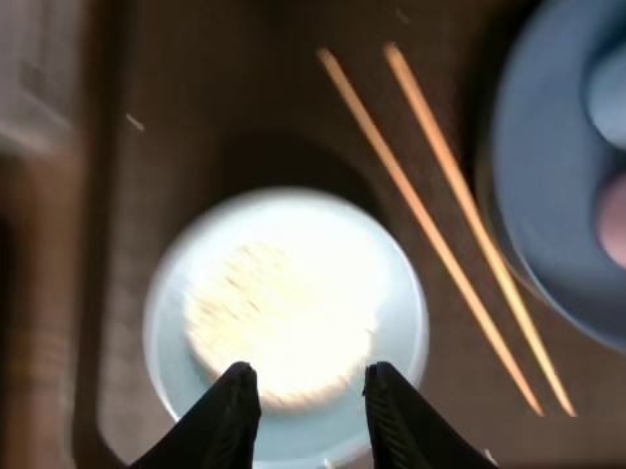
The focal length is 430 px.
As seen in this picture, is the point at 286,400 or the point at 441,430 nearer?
the point at 441,430

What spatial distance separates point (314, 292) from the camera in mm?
208

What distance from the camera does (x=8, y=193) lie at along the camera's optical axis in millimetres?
198

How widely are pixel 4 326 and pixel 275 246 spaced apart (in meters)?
0.136

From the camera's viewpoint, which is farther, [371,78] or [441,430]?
[371,78]

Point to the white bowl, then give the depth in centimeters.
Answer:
(404, 331), 20.1 centimeters

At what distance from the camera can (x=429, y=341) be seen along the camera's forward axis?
0.798 feet

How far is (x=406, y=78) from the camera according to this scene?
236 millimetres

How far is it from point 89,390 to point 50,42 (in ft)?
0.559

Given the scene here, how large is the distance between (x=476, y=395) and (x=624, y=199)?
0.459 feet

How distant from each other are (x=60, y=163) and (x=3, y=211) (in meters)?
0.035

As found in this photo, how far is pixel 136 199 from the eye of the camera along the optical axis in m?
0.209

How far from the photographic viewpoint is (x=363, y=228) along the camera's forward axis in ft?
0.678

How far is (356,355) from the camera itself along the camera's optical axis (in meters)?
0.215

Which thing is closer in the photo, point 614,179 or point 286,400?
point 286,400

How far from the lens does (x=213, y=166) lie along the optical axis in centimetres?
21.6

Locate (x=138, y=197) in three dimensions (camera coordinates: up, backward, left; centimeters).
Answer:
(1.8, -20.9, 8.7)

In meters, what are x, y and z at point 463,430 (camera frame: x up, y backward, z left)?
(-0.116, -0.249, -0.089)
